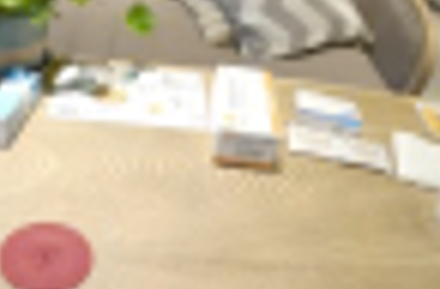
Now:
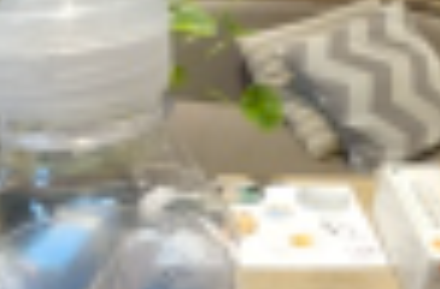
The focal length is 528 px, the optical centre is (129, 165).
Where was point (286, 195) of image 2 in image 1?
[154, 78]
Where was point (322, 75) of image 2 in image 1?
out of view
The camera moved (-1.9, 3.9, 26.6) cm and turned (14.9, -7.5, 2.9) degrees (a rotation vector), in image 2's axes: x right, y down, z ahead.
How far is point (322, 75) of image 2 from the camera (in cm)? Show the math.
Match in image 1: out of view, so can't triangulate
Depth ~ 116.4 cm
